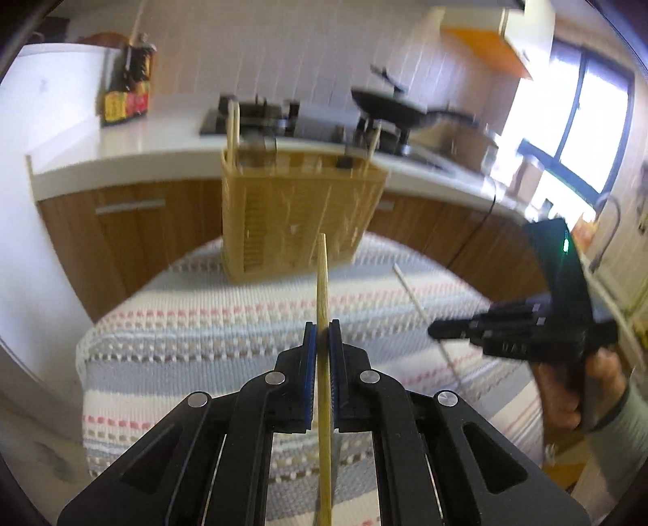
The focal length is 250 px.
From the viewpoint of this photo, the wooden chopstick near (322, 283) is 14.5 centimeters away.
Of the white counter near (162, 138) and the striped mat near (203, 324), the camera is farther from the white counter.
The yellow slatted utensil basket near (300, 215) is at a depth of 27.2 centimeters.
